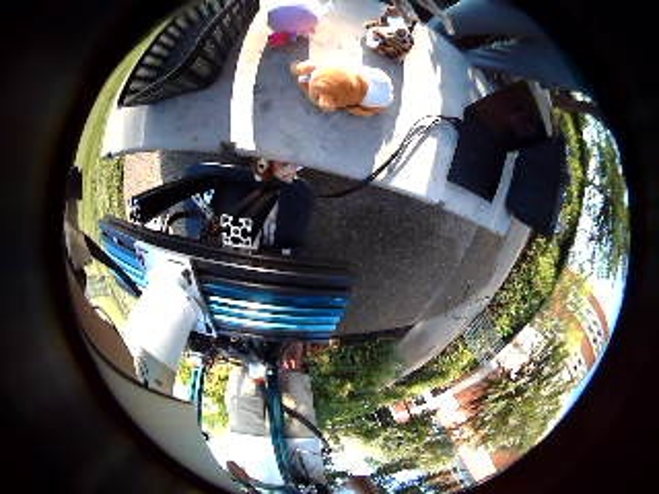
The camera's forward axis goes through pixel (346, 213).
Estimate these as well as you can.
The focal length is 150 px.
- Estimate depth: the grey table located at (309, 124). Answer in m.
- 0.280 m.
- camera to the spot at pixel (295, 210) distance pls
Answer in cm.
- 54.2 cm.
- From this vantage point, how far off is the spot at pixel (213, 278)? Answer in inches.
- 6.4 in.
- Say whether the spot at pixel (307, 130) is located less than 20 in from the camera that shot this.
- Yes.
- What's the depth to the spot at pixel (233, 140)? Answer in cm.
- 25.5 cm.
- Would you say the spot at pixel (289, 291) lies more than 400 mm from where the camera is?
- No.
